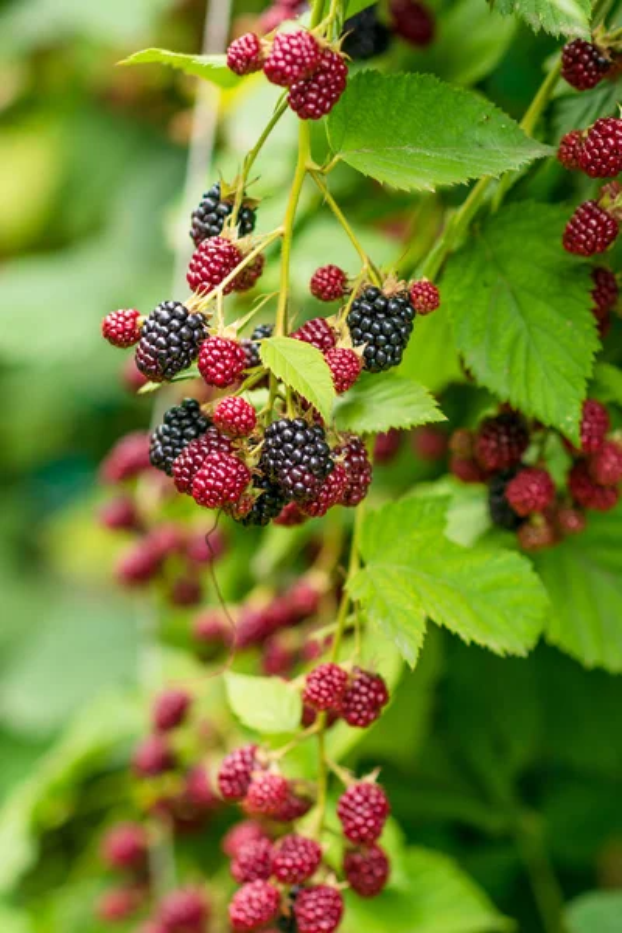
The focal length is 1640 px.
> Give me the width of the green leaf at (x=524, y=314), please.
(A) 0.044 metres (B) 0.089 metres (C) 0.126 metres (D) 0.063 metres
(A) 0.044 metres
> Teleop here, how wide is the ripe black blackberry at (x=381, y=327) so I can set the jaws?
0.019 metres
> Please, the length of the green leaf at (x=524, y=314)?
(A) 0.077 metres (B) 0.138 metres
(A) 0.077 metres
> Which is farther out, the unripe red blackberry at (x=319, y=87) or the green leaf at (x=524, y=314)?
(A) the green leaf (B) the unripe red blackberry
(A) the green leaf
> How far away does the ripe black blackberry at (x=381, y=327) sit from the point where this was shot?
(A) 0.308 metres (B) 0.200 metres (C) 0.130 metres (D) 0.473 metres
(D) 0.473 metres
> If you stretched a string from the green leaf at (x=524, y=314) straight to the ripe black blackberry at (x=381, y=327), how long would it be?
(A) 0.076 metres (B) 0.140 metres
(A) 0.076 metres
